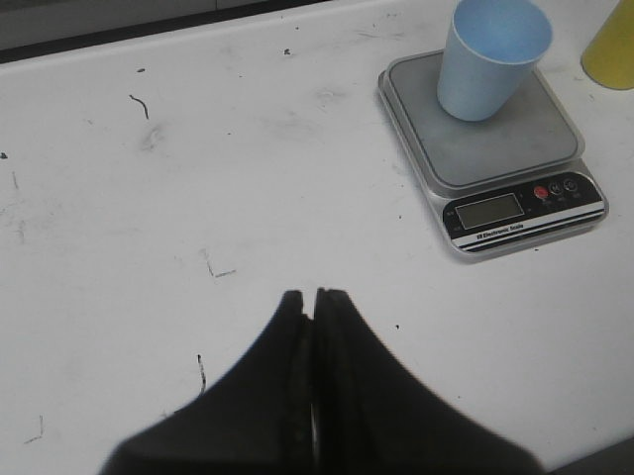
Depth order question: does the point at 225,22 come after the point at 180,323 going away from the camera? Yes.
Let me know how far beyond the point at 526,25 the point at 607,44 sits along the viewing direction. Approx. 3.6 inches.
What depth does the camera see the scale at 515,158 at? Approx. 16.2 inches.
How far does the scale at 515,158 sit from the point at 526,25? Approx. 4.1 inches.
Is it the point at 332,48 or the point at 211,196 that's closer to the camera? The point at 211,196.
How far away does the point at 363,224 sit from the point where this was shot? Approx. 16.4 inches.
I need the actual distance from the point at 332,48 to the point at 180,323, not the on-screen one. Approx. 12.4 inches.
